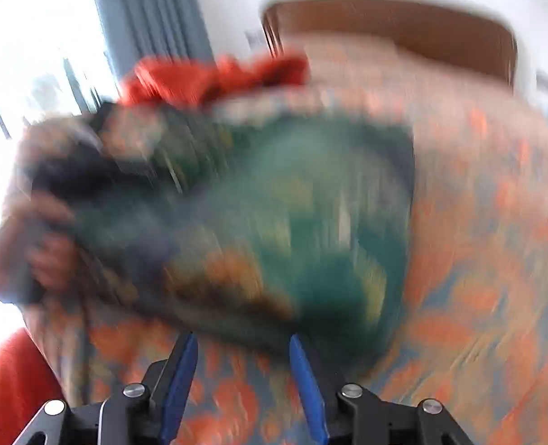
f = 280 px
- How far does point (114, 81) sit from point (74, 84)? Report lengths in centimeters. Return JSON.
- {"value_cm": 43.8}
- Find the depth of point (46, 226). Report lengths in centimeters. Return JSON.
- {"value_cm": 15.8}
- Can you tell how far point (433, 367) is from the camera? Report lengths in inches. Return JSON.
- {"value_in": 5.3}
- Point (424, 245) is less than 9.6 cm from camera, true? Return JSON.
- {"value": false}
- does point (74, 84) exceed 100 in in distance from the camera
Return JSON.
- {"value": false}
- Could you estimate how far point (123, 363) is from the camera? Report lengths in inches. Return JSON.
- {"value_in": 5.9}
